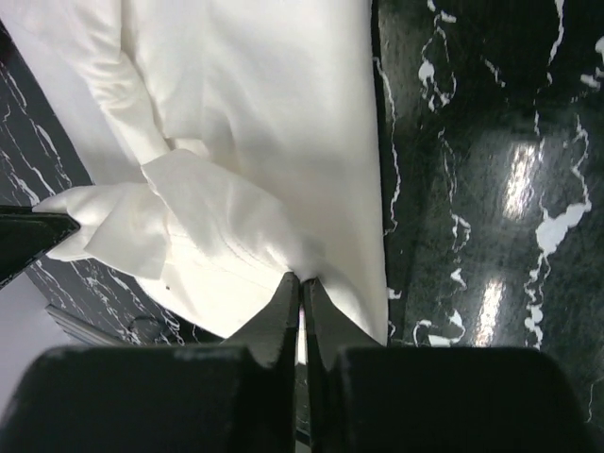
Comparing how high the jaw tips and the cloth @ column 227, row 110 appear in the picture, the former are lower.
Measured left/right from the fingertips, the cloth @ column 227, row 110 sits 3.7 centimeters left.
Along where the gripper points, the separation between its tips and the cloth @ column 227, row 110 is 8.6 centimeters.
